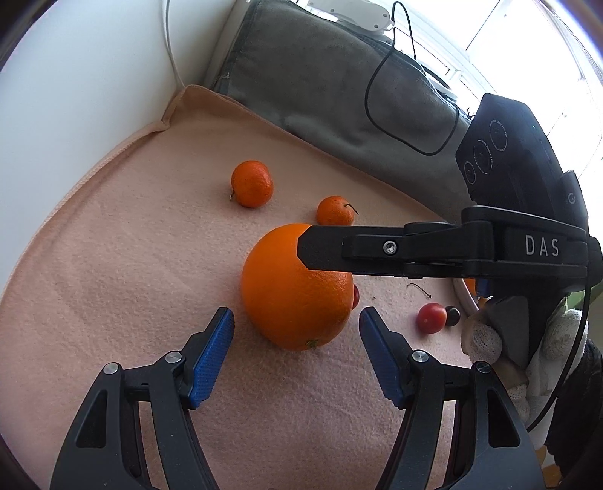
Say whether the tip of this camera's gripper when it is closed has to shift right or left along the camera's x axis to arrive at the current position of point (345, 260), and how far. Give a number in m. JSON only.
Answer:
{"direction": "right", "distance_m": 0.019}

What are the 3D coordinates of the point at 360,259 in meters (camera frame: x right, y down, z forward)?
(0.023, 0.003, 0.084)

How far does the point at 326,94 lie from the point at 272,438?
35.6cm

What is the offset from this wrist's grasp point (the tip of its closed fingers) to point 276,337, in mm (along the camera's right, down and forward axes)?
(-10, 9, -19)

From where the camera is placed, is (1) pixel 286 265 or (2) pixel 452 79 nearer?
(1) pixel 286 265

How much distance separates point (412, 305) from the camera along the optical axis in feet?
0.708

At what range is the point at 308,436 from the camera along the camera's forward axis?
0.100 metres

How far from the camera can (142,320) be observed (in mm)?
101

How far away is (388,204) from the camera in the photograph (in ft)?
1.069

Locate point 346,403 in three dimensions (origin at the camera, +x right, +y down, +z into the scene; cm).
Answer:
(3.2, 9.9, 12.3)

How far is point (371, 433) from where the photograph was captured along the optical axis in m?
0.113

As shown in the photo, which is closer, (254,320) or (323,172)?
(254,320)

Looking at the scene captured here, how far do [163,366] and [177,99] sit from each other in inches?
10.81

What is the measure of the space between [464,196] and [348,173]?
22.8 cm

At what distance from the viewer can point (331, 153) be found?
311 mm

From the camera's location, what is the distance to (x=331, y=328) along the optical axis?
109mm

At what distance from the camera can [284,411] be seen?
106 mm

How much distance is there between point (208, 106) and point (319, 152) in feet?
0.550

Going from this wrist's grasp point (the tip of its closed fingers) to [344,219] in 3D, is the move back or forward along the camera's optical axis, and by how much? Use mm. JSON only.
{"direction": "forward", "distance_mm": 82}

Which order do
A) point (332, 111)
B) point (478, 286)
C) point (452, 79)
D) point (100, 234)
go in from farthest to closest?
point (452, 79)
point (332, 111)
point (100, 234)
point (478, 286)

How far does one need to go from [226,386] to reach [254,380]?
0.65 inches

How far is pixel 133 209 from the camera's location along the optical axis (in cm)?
13.8

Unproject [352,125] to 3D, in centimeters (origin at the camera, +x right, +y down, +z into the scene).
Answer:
(7.7, -17.4, 28.4)

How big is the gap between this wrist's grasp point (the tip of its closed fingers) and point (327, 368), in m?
0.046

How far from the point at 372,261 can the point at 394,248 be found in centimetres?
1.0

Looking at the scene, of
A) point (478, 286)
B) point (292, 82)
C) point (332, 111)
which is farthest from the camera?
point (332, 111)
